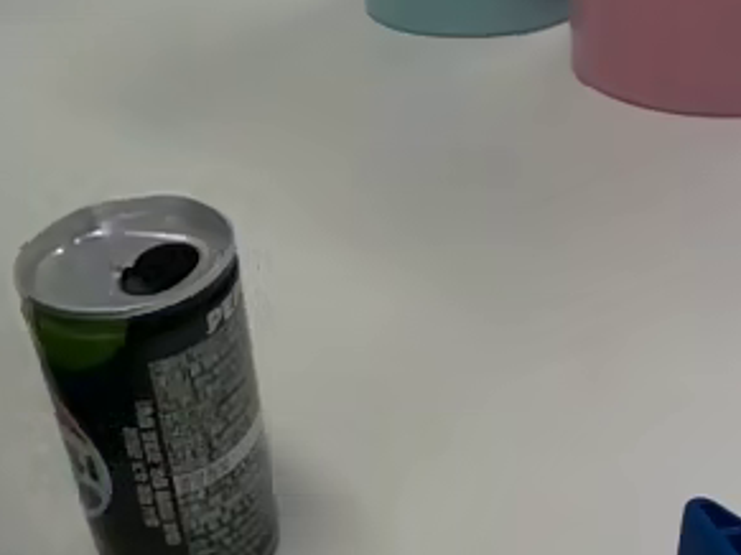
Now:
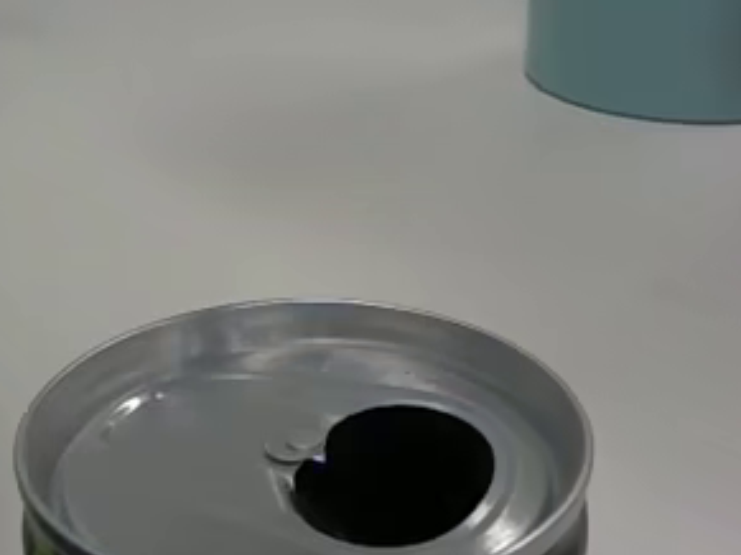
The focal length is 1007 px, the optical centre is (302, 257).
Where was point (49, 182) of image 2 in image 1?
[6, 127]
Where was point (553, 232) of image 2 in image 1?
[367, 128]
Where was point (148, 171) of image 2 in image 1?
[79, 112]
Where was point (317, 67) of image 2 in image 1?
[204, 16]
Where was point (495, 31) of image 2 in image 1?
out of view
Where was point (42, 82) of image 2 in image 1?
out of view
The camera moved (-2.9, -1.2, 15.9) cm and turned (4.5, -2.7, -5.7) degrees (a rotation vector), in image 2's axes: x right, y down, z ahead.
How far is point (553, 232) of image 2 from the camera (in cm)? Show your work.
Match in image 1: (367, 128)
Lens distortion: small
Without the rotation = (367, 128) rotated by (-4.5, 2.7, 5.7) degrees = (423, 217)
Shift in x = 423 − 553 = -130 px
Pixels from centre = 423 − 302 = 121 px
Depth = (focal length × move right − pixels from centre × move ahead) ÷ shift = (1007 × (-2.9) − 121 × 15.9) ÷ (-130) = (-2920.3 − 1923.9) ÷ (-130) = -4844.2 ÷ (-130) = 37.3 cm
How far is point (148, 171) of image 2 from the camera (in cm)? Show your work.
Match in image 1: (79, 112)
Lens distortion: small
Without the rotation = (79, 112) rotated by (-4.5, 2.7, 5.7) degrees = (141, 174)
Shift in x = 141 − 148 = -7 px, too small to triangulate
Depth by eye ≈ 42.4 cm
